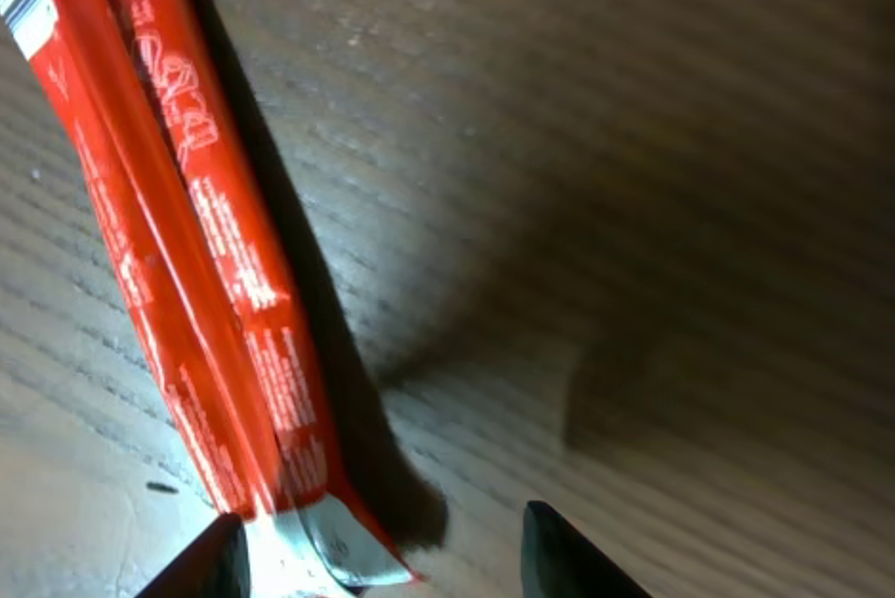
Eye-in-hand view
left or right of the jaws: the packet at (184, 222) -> left
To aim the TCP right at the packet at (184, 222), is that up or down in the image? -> up
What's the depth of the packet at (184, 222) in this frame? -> 4.0 inches
